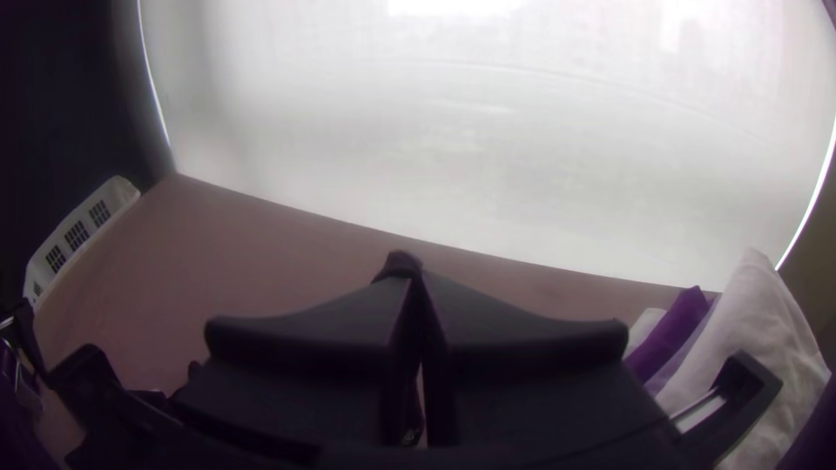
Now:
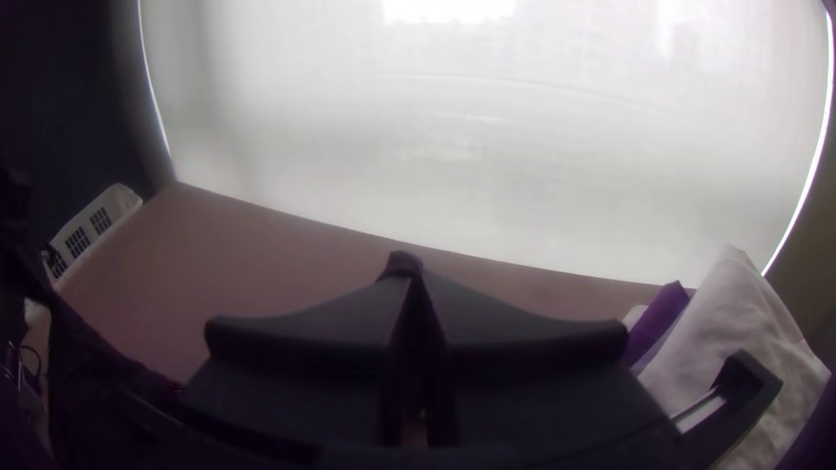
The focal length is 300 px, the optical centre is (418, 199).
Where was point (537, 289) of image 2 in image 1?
[543, 288]
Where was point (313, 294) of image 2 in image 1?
[311, 291]
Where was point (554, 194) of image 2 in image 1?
[561, 190]
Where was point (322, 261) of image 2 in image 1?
[321, 257]
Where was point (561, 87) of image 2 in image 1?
[569, 79]
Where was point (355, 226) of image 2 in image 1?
[357, 220]
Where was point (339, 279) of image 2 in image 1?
[338, 276]
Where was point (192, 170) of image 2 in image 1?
[192, 162]
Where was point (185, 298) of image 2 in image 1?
[182, 294]
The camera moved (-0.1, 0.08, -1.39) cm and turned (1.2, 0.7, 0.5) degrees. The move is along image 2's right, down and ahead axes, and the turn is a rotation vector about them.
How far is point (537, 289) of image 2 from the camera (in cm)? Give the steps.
Same point in image 1: (543, 288)
Lens distortion: too large to triangulate
Estimated depth ≈ 33.2 cm
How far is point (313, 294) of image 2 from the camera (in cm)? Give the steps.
Same point in image 1: (311, 291)
Lens distortion: too large to triangulate
Estimated depth ≈ 34.0 cm
